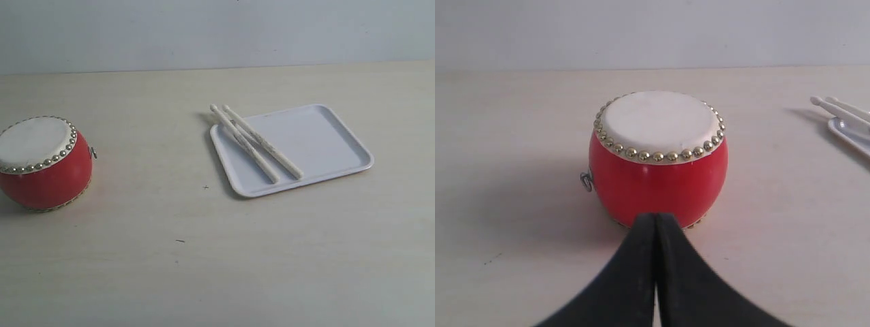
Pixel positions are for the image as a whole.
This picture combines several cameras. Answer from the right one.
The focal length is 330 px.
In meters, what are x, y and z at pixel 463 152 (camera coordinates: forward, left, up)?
(0.439, 0.243, -0.005)

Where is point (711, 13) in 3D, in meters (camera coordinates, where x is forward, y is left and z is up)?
(0.622, -0.111, 0.249)

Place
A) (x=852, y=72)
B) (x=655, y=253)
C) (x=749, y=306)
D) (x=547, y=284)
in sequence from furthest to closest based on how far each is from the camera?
(x=852, y=72)
(x=547, y=284)
(x=655, y=253)
(x=749, y=306)

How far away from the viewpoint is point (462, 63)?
0.637 meters

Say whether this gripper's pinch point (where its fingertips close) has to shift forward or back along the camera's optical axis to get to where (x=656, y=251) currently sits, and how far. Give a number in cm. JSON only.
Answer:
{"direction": "back", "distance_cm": 2.3}

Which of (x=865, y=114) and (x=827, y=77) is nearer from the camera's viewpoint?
(x=865, y=114)

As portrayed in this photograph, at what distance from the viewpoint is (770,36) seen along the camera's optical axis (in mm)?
659

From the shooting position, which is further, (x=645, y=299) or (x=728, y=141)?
(x=728, y=141)

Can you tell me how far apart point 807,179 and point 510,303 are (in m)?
0.344

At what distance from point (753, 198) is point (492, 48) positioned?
0.534 metres

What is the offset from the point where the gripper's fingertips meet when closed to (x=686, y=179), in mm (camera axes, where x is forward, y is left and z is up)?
(163, -28, 6)

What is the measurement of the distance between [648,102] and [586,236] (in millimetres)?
147

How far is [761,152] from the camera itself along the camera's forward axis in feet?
1.485

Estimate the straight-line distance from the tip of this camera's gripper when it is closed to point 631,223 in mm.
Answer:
202

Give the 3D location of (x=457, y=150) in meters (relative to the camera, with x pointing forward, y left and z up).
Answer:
(0.442, 0.254, -0.002)

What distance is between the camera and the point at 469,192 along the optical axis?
1.241 feet

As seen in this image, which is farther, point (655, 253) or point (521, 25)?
point (521, 25)

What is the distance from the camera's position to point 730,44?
2.171 ft

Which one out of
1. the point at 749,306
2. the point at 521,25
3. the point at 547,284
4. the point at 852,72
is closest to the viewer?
the point at 749,306

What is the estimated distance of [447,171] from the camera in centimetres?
40.8

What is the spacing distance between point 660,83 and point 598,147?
345 millimetres

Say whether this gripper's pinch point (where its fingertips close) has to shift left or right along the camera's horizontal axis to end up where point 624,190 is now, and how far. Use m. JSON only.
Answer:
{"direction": "left", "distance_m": 0.025}

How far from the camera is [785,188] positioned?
0.396m

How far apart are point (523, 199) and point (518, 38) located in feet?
1.215

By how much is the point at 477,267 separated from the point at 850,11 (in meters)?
0.731

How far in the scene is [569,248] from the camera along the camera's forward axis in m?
0.321

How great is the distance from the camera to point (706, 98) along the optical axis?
22.75 inches
